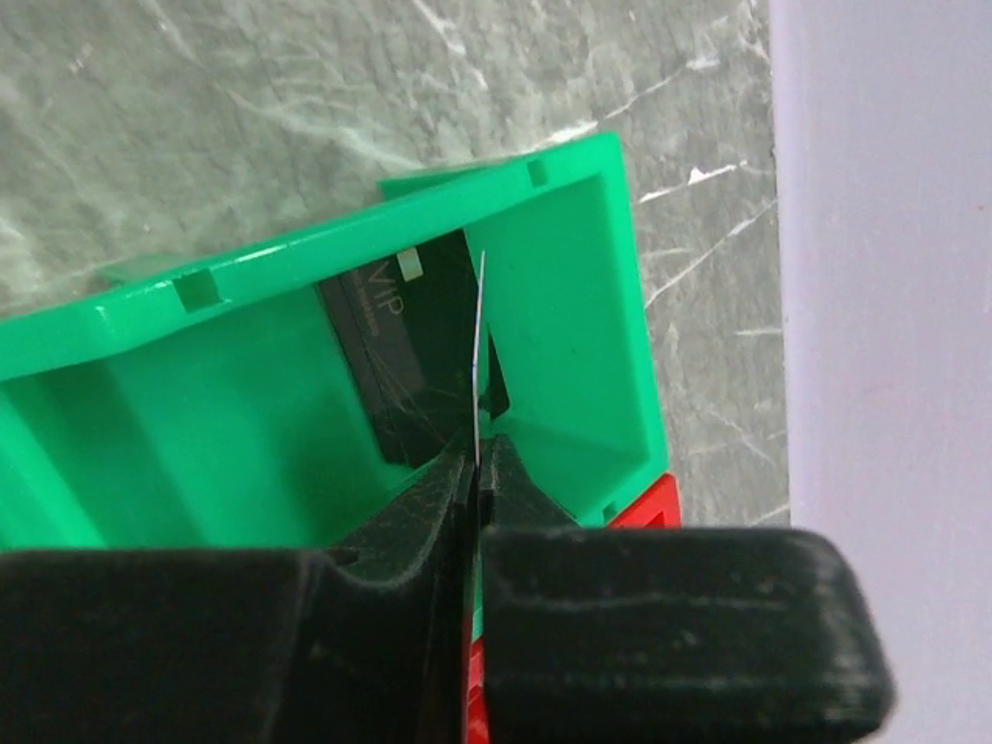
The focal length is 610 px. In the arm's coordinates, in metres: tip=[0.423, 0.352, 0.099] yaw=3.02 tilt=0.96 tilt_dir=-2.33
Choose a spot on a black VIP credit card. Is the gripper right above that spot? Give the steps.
Black VIP credit card: pixel (400, 310)
Spot straight below the gripper: (337, 383)
Offset right in the picture ≈ 0.024 m
Offset up in the picture ≈ 0.024 m
Picture right, in the arm's axes = (cos(yaw), sin(yaw)) = (cos(3.02), sin(3.02)) = (-0.993, 0.121)
Picture up, in the arm's axes = (-sin(yaw), cos(yaw)) = (-0.121, -0.993)
Move = offset right × picture right + offset up × picture up = 0.024 × (-0.993, 0.121) + 0.024 × (-0.121, -0.993) = (-0.027, -0.021) m
New position = tip + move = (0.423, 0.352) + (-0.027, -0.021) = (0.396, 0.331) m
Distance to move = √((-0.027)² + (-0.021)²) = 0.034 m
Lined up (within 0.02 m)? 0.034 ≥ 0.02, so no
